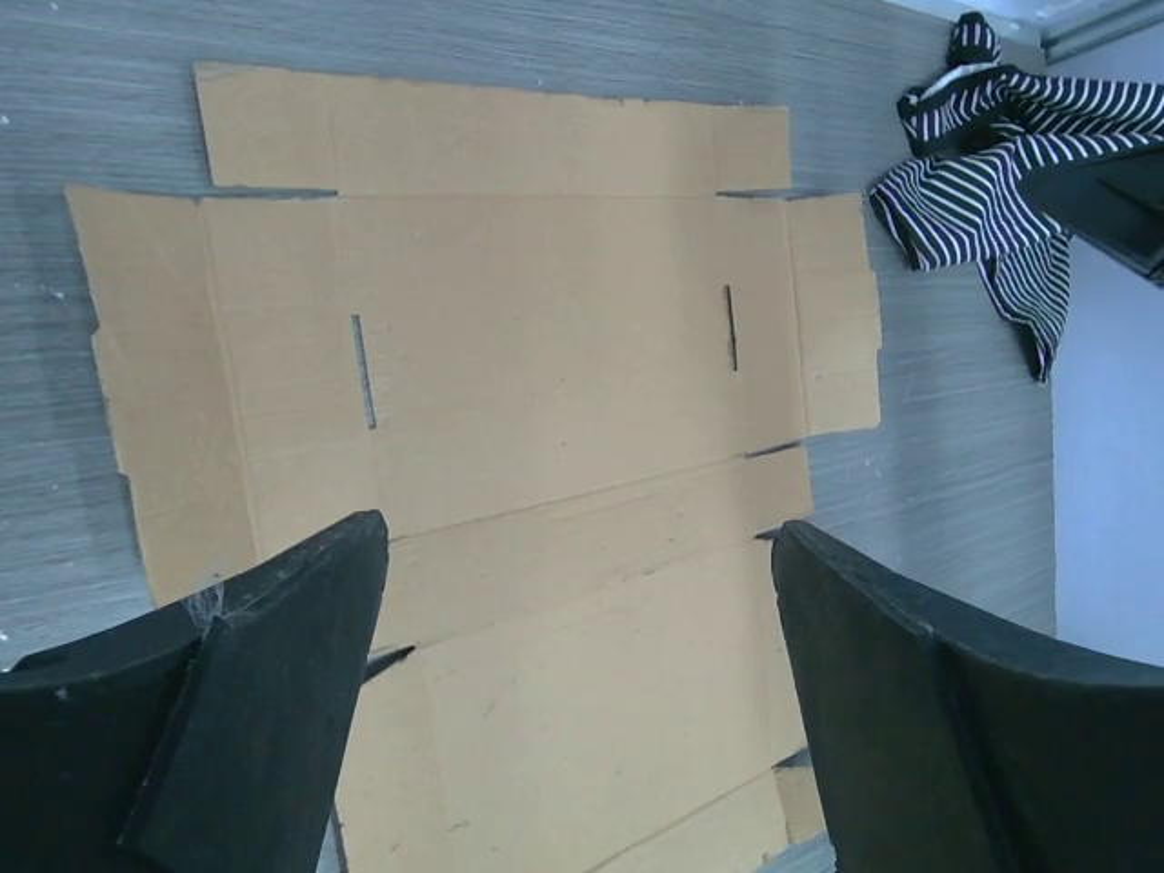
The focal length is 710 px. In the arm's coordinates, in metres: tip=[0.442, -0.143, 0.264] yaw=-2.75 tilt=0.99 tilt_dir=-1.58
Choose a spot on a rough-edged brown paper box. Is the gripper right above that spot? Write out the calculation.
Rough-edged brown paper box: at (531, 346)
Going straight down, the gripper lands at: (324, 466)
Offset right in the image ≈ 0.116 m
Offset up in the image ≈ 0.070 m
Image right, in the arm's axes = (cos(yaw), sin(yaw)) = (cos(-2.75), sin(-2.75)) = (-0.924, -0.382)
Image up, in the arm's axes = (-sin(yaw), cos(yaw)) = (0.382, -0.924)
Move = offset right · image right + offset up · image up = 0.116 · (-0.924, -0.382) + 0.070 · (0.382, -0.924) = (-0.080, -0.109) m
New position = tip + move = (0.442, -0.143) + (-0.080, -0.109) = (0.362, -0.252) m
Distance to move = √((-0.080)² + (-0.109)²) = 0.135 m
Lined up (within 0.02 m)? 0.135 ≥ 0.02, so no
